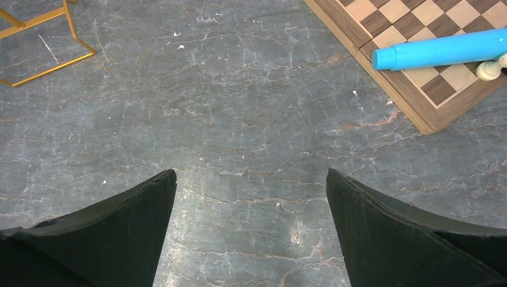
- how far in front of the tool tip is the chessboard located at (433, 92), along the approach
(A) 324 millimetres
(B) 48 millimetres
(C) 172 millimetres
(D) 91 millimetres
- C
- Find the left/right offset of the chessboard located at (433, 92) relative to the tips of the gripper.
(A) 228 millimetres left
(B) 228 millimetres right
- B
